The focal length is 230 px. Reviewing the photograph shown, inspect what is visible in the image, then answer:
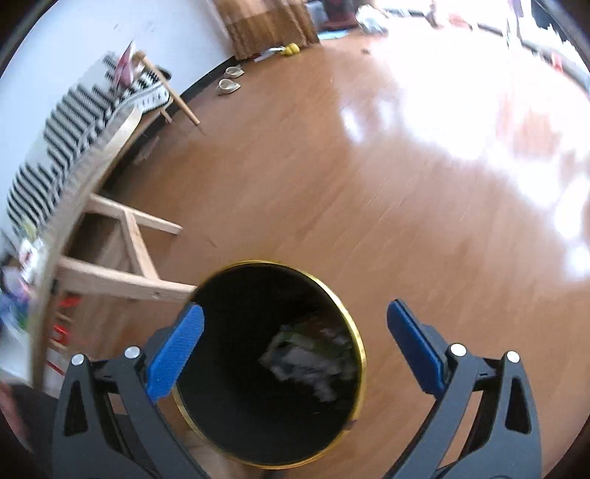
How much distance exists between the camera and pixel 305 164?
692 millimetres

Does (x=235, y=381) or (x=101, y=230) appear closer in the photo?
(x=235, y=381)

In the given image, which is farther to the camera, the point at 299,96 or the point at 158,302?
the point at 299,96

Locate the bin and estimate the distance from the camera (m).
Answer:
[269,365], 0.400 m

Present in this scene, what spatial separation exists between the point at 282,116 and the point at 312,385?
959 mm

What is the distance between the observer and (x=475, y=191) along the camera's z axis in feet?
1.537

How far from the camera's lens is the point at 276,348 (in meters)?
0.414

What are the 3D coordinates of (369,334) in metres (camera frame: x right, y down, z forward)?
(0.153, 0.195, 0.429)

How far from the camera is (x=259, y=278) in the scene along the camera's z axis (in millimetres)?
288

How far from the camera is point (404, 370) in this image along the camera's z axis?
37.1 centimetres

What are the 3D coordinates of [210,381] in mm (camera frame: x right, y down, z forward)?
(-134, 219, 287)

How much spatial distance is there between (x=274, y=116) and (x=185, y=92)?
1.295 metres

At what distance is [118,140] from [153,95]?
3.382 ft

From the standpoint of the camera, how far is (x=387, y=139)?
63.5cm

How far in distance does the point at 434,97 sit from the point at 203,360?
44.23 inches

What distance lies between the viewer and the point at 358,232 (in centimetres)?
53.7

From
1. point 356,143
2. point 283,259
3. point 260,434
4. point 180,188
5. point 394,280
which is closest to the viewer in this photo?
point 260,434

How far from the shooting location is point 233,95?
3.913ft
